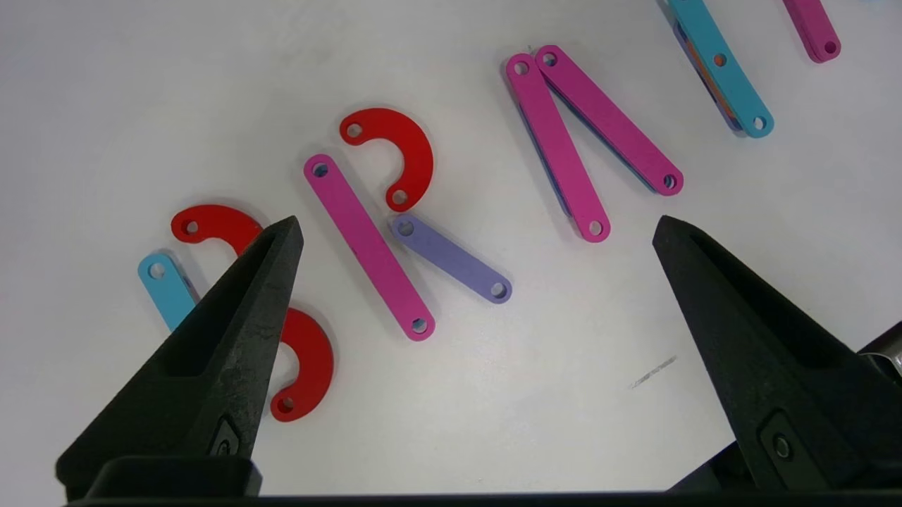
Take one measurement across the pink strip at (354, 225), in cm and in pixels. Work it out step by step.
Actual span ≈ 13.1 cm
Edges: (312, 157), (426, 338)
Span in the image = sqrt((426 - 312)^2 + (338 - 157)^2) = 214 px
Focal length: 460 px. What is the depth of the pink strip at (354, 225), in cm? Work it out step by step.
Depth = focal length * actual span / span in the image = 460 * 13.1 / 214 = 28.2 cm
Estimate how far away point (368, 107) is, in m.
0.289
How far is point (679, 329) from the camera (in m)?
0.307
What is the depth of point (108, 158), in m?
0.274
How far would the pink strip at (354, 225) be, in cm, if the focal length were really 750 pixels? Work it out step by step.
Depth = focal length * actual span / span in the image = 750 * 13.1 / 214 = 45.9 cm
